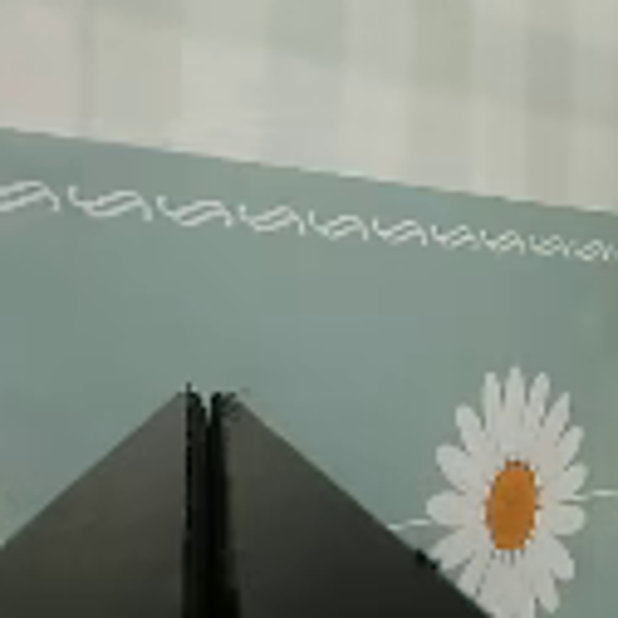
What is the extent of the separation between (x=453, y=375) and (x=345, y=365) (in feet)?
0.208

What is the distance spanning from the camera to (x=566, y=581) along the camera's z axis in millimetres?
539

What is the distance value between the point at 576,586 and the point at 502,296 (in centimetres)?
14.4

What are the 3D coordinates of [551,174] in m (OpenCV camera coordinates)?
(0.105, -0.059, 0.518)

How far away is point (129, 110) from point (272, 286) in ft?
0.269

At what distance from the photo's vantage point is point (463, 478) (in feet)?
1.582

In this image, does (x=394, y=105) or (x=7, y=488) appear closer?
(x=7, y=488)

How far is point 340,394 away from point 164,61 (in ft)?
0.453

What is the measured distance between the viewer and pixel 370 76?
1.419 feet

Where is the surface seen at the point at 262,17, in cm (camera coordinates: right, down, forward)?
(-1.6, -9.8, 39.3)

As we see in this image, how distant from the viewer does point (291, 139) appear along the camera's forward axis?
0.405 metres

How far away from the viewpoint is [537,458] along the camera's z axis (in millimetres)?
519

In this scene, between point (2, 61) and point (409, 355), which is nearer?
point (2, 61)

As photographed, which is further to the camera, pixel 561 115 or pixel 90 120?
pixel 561 115

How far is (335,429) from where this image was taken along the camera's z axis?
1.402 feet

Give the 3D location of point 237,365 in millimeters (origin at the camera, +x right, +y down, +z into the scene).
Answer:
(-24, 19, 392)

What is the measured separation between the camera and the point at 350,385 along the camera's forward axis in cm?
43.2

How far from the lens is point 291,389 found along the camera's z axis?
410 mm

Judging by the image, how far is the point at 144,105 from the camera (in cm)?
35.9

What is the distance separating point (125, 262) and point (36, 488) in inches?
2.84

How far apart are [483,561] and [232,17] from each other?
24.7 centimetres
